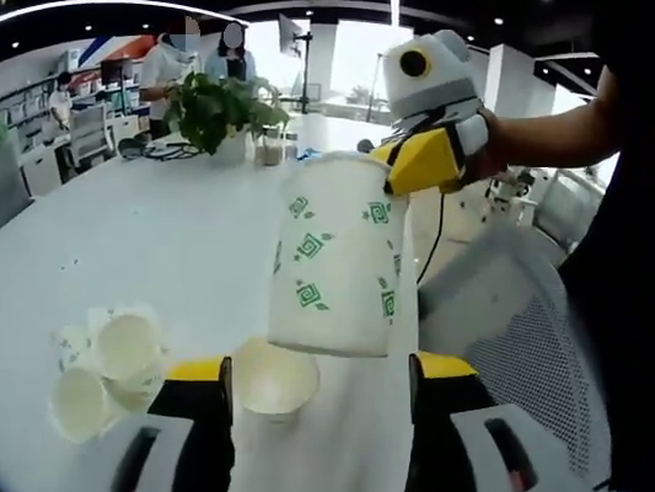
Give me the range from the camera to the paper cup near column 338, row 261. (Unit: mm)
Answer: 100 mm
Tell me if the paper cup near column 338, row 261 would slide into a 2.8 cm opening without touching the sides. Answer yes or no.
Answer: No
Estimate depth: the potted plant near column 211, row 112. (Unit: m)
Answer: 0.605 m
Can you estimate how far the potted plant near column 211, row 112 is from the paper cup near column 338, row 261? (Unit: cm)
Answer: 67.8 cm
